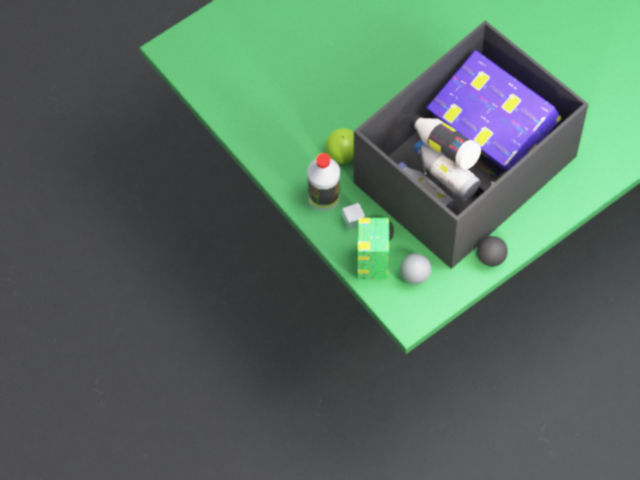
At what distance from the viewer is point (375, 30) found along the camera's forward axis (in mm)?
4115

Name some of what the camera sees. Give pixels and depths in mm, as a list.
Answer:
- cube [352, 215]: 3847 mm

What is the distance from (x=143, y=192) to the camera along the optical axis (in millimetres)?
4656

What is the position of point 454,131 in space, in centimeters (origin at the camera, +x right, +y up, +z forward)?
(28.2, 22.7, 373.4)

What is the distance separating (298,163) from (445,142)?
0.388 m

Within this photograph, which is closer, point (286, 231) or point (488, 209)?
point (488, 209)

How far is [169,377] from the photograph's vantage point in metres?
4.410

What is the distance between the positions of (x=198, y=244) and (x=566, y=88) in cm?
120.7

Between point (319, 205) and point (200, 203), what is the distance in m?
0.824

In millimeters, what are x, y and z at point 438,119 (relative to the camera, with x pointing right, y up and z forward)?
(259, 264, 3904)

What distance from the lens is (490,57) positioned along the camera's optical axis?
3938 millimetres

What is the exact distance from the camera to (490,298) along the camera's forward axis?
4.501 meters

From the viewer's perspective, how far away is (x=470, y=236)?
3.766 metres

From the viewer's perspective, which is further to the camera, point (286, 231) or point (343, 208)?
point (286, 231)

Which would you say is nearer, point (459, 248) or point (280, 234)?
point (459, 248)

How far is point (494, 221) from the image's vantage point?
3.821 metres

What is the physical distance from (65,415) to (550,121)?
1.427 metres

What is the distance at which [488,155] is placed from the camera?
3.803 meters
